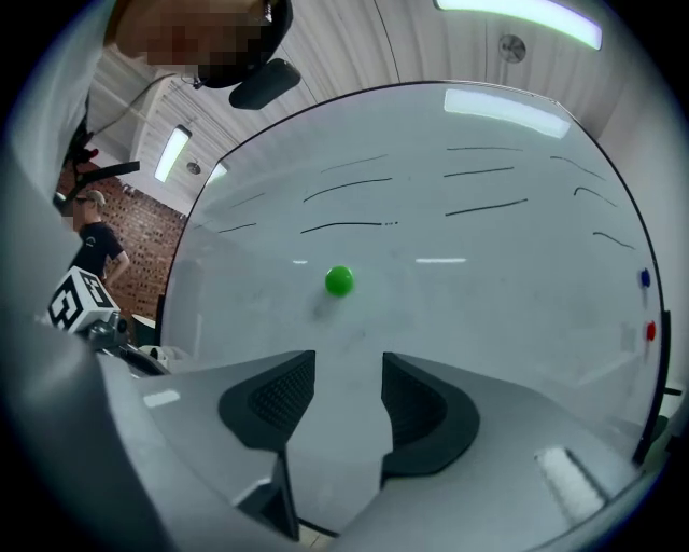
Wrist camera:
- How far off is the whiteboard at x=486, y=290 from whoever took this picture? (Unit: inches) Answer in JSON.
- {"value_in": 4}
- Give me the depth of the small round green magnet at x=338, y=281. (Unit: inches) Answer in JSON.
- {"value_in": 6}
- Checking: how far is the surface at x=491, y=281 from my camera right now? (Unit: inches) Answer in JSON.
- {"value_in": 4}
- What's the depth of the surface at x=429, y=270 in this frame? (Unit: inches) Answer in JSON.
- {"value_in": 5}
- Determine whether the surface at x=366, y=192 or the surface at x=306, y=343 is closer to the camera. Answer in JSON.
- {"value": "surface at x=306, y=343"}
- Quick check: how far is the whiteboard at x=486, y=290 from the small round green magnet at x=338, y=281? (Unit: inches) Answer in JSON.
- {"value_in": 5}
- Between the surface at x=300, y=398 and the surface at x=380, y=236, what's closest to the camera? Answer in JSON.
- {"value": "surface at x=300, y=398"}
